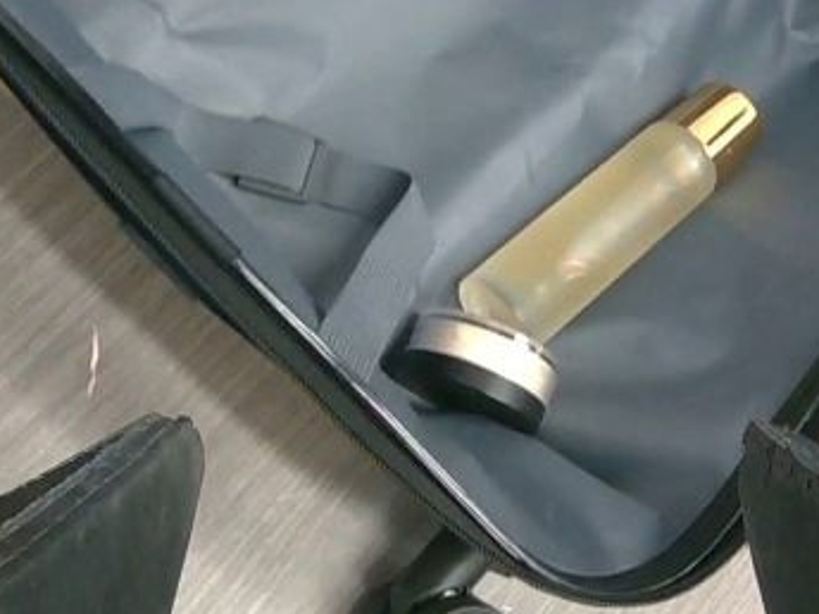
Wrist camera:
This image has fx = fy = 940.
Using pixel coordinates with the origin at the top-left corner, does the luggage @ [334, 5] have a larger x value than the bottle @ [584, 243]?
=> No.
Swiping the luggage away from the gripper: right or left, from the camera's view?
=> Left.
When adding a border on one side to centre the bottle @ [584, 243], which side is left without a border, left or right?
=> Left.
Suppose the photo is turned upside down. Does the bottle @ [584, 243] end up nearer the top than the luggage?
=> Yes.
